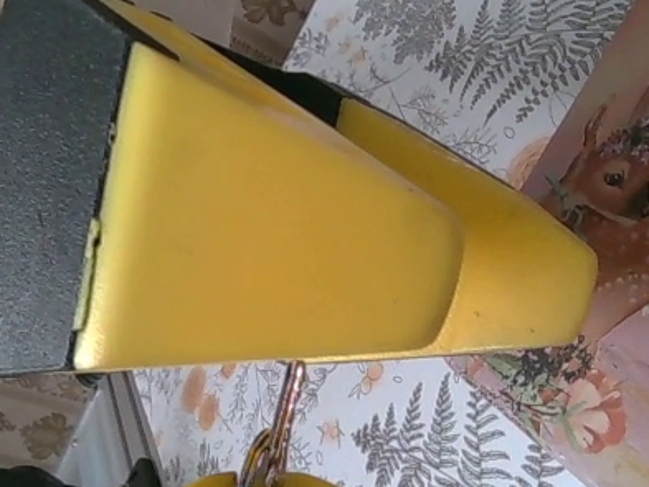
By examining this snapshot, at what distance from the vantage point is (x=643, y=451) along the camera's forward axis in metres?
0.145

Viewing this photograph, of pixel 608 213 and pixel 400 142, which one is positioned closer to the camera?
pixel 400 142

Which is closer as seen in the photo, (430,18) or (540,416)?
(540,416)

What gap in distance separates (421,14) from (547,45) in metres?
0.129

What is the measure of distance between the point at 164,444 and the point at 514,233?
0.480 m

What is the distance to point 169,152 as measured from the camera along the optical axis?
0.205ft

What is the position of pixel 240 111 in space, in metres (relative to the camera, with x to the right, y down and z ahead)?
(-0.008, -0.013, 0.063)

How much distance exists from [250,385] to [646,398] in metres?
0.334

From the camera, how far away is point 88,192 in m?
0.066

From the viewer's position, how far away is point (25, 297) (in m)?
0.073

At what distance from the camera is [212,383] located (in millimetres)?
496

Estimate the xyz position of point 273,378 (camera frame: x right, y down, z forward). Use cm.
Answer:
(-3.5, 9.1, 43.1)

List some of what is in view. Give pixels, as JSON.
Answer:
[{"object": "key", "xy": [279, 430]}]

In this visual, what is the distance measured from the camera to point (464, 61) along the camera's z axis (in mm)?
391

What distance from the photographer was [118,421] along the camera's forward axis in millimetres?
629

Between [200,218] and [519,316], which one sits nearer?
[200,218]

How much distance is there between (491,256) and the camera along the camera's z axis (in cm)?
11.0

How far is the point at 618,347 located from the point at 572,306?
0.200ft
